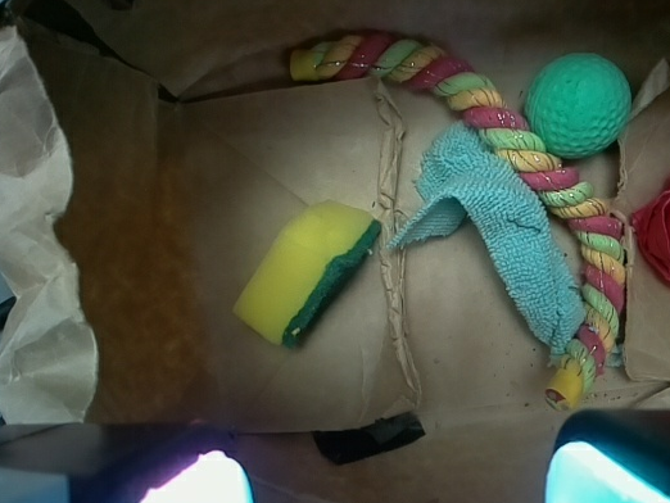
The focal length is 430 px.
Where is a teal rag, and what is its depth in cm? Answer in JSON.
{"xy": [505, 234], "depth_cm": 17.0}
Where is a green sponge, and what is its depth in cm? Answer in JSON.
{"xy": [306, 272], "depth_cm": 16.0}
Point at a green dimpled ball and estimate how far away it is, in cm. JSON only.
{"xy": [578, 107], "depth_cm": 15.7}
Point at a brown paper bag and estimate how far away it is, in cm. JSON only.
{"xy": [108, 272], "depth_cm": 15.3}
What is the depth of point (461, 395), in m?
0.202
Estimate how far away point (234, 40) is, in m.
0.159
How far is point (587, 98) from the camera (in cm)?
15.5
